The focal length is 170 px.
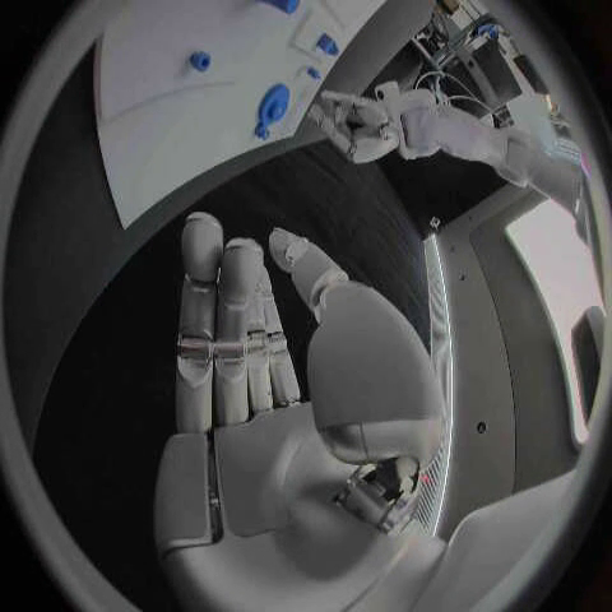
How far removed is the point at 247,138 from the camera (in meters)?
0.233

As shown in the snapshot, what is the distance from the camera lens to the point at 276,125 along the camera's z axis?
264 millimetres

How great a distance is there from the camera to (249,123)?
8.06 inches

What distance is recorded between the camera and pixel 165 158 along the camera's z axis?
126 mm

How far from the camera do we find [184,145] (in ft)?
0.453

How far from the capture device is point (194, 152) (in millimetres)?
160

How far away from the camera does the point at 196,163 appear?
180 millimetres

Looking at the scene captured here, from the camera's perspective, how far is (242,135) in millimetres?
218

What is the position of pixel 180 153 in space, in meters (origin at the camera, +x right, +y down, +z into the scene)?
(-0.140, -0.142, 0.141)

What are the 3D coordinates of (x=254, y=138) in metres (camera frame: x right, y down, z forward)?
(-0.083, -0.240, 0.247)

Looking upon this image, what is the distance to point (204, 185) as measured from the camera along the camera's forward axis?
23.8cm

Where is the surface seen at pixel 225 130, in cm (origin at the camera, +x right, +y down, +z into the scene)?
(-10.5, -19.3, 17.7)
